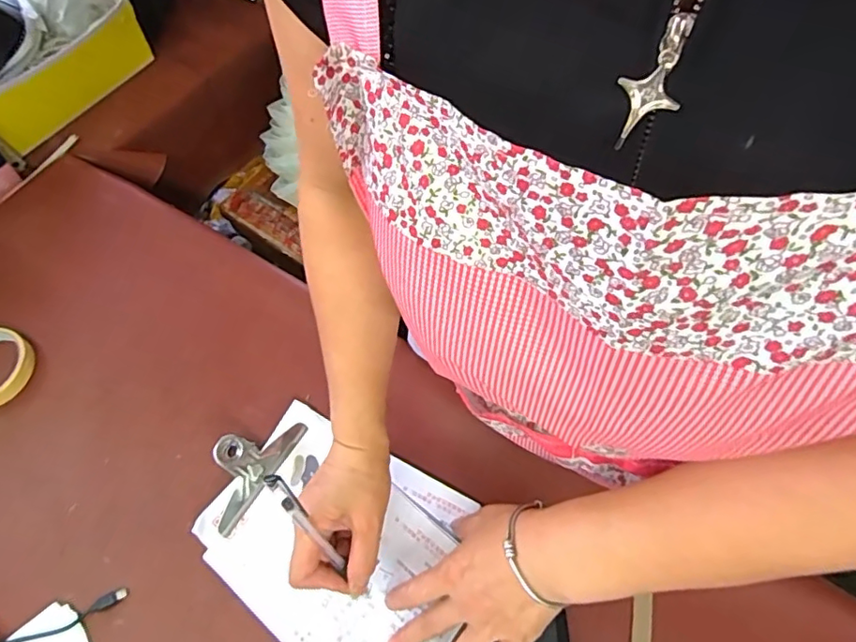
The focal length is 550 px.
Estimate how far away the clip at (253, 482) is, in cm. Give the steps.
Opposite edges: (299, 423), (218, 533)
Actual size ≈ 12.9 cm
Size in the image = √((299 - 218)² + (533 - 423)²) = 137 px
Depth = focal length · actual size / size in the image = 550 · 12.9 / 137 = 51.8 cm
